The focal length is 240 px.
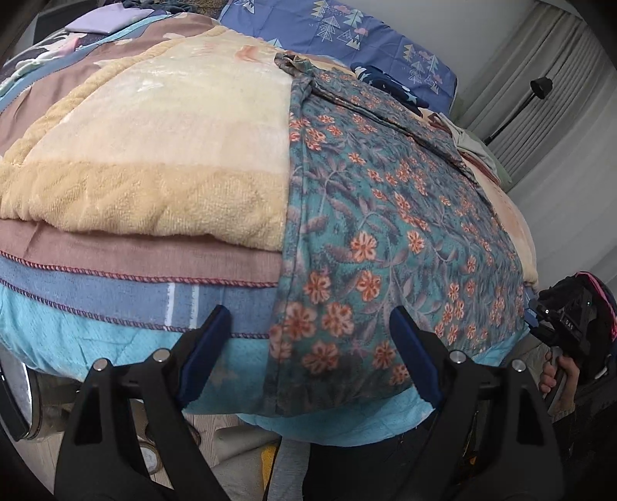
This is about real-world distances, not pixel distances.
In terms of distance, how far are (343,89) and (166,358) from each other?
414 mm

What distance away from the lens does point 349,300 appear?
0.131m

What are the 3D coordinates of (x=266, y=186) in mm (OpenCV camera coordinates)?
(-24, -33, 131)

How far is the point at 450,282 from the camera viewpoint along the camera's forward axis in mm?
175

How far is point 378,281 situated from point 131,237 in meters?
0.150

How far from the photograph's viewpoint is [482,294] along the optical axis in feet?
0.686

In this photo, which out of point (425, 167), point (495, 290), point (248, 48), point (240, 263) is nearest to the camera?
point (240, 263)

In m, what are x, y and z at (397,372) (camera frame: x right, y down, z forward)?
(0.059, 0.087, 0.135)

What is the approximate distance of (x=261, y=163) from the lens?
0.148m

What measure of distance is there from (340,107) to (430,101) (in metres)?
1.340

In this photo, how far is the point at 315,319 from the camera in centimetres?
12.0

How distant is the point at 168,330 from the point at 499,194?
76.4cm

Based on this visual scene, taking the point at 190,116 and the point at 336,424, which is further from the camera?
the point at 190,116

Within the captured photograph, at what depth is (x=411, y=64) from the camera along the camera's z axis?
3.392 ft

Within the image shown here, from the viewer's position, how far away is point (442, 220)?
215mm

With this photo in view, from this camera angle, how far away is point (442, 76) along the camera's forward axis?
1.092 m

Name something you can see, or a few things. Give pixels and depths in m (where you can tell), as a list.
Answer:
- cream fleece blanket [162, 153]: 0.125 m
- blue patterned pillow [347, 30]
- lamp stand [536, 92]
- teal floral garment [378, 239]: 0.147 m

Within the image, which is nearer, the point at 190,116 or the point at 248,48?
the point at 190,116
